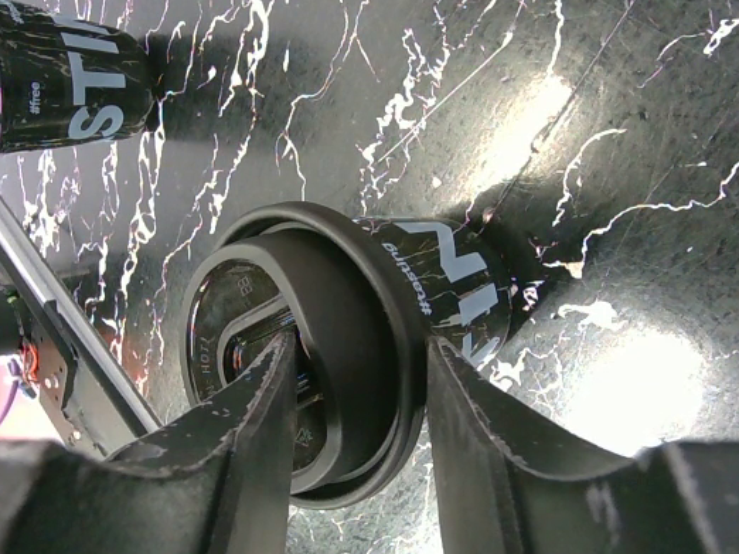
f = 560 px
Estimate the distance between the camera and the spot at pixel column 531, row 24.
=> 19.5cm from the camera.
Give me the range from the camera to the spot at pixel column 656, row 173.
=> Maybe 17.9cm.
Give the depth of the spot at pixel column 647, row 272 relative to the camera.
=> It's roughly 18.7cm from the lens.
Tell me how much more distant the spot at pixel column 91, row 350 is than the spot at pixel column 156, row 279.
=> That's about 9.1cm.
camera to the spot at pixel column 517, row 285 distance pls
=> Looks like 21.8cm.
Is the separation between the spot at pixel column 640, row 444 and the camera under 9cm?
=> nope
